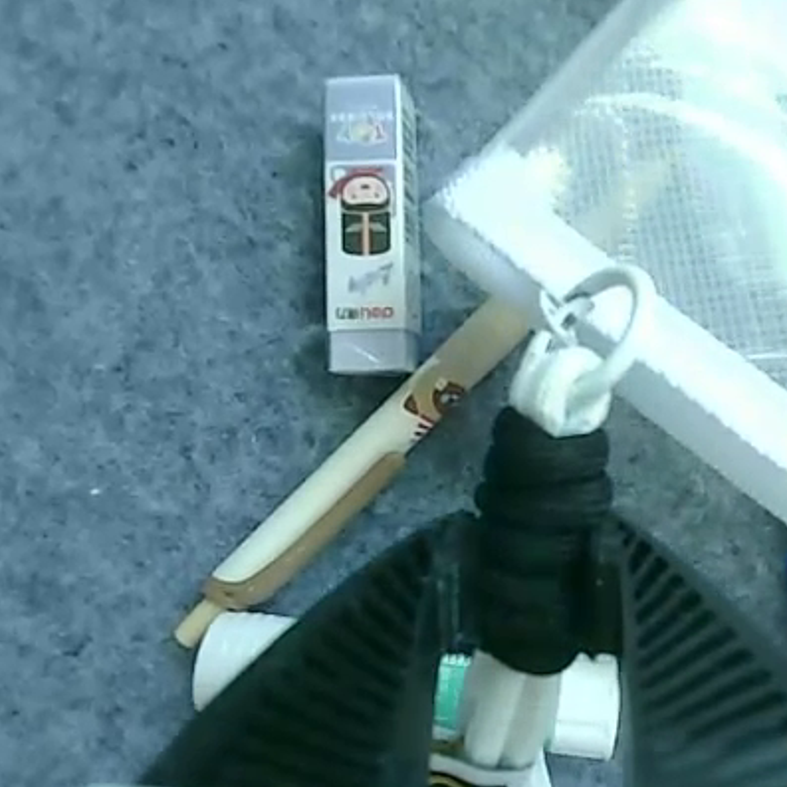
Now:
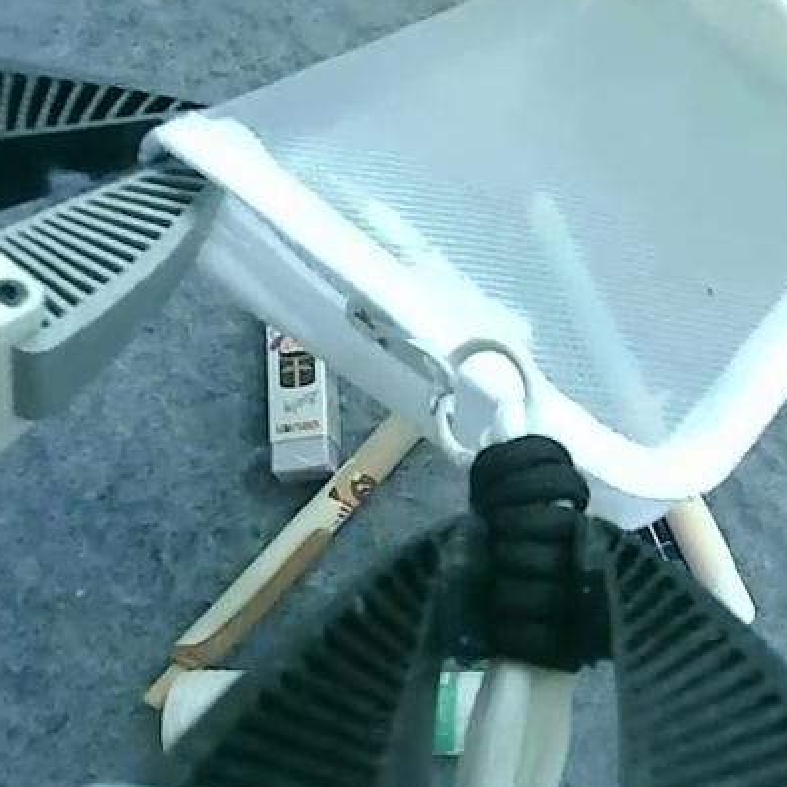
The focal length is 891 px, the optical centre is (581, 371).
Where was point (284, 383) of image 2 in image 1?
[348, 249]
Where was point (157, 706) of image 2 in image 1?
[191, 646]
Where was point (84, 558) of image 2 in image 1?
[98, 447]
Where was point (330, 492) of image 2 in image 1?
[405, 402]
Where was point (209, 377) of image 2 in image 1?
[249, 218]
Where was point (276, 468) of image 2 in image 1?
[335, 367]
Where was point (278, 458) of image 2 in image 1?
[338, 354]
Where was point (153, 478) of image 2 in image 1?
[180, 351]
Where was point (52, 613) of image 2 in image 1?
[63, 512]
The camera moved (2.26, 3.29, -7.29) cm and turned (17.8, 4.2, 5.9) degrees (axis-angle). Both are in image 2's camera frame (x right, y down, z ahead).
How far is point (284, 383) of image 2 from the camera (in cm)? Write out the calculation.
Match in image 1: (348, 249)
Lens distortion: small
With the camera's turn undone = (348, 249) rotated by (-17.8, -4.2, -5.9) degrees = (276, 557)
Shift in y = 557 - 383 = 174 px
Pixels from centre = 557 - 371 = 186 px
Depth = (focal length * move down - pixels from centre * move ahead) / shift = (891 * 3.29 - 186 * (-7.29)) / 174 = (2931.39 - (-1355.94)) / 174 = 4287.33 / 174 = 24.6 cm
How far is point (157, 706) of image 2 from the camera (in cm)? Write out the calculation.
Match in image 1: (191, 646)
Lens distortion: small
With the camera's turn undone = (191, 646) rotated by (-17.8, -4.2, -5.9) degrees = (85, 1068)
Shift in y = 1068 - 706 = 362 px
Pixels from centre = 1068 - 371 = 697 px
Depth = (focal length * move down - pixels from centre * move ahead) / shift = (891 * 3.29 - 697 * (-7.29)) / 362 = (2931.39 - (-5081.13)) / 362 = 8012.52 / 362 = 22.1 cm
